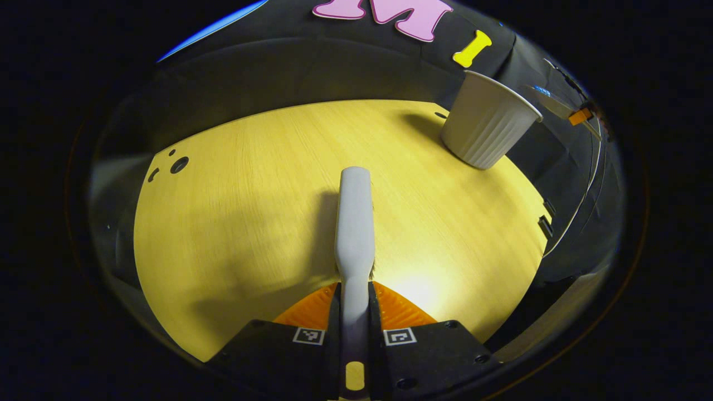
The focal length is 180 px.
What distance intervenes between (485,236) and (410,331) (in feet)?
0.96

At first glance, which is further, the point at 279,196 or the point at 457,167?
the point at 457,167

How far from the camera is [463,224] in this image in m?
0.28

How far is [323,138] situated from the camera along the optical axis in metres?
0.34

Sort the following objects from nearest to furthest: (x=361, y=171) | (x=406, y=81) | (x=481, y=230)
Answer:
1. (x=361, y=171)
2. (x=481, y=230)
3. (x=406, y=81)

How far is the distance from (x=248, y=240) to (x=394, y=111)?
55.4cm

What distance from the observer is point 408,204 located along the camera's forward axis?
282 millimetres

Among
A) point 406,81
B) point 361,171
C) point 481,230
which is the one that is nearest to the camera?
point 361,171

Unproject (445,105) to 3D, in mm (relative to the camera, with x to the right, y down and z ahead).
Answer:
(451, -568, 694)

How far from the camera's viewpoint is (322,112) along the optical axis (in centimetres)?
40.7

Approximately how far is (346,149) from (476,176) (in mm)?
323

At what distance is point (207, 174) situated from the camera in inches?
9.45

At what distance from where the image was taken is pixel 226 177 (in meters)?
0.25

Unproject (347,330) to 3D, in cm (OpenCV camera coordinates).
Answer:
(-0.6, 9.7, 9.2)

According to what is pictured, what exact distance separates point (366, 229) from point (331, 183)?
142 mm

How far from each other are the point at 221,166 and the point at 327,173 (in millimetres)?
206

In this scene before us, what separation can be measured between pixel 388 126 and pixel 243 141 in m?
0.35

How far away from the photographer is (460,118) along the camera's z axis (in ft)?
1.07

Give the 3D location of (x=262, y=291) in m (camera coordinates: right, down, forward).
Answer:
(-0.113, 0.118, 0.168)

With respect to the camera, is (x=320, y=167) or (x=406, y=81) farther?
(x=406, y=81)

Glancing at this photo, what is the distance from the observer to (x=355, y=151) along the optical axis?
33.6cm

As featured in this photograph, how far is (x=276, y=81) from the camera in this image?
0.29 m

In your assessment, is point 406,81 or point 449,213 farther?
point 406,81
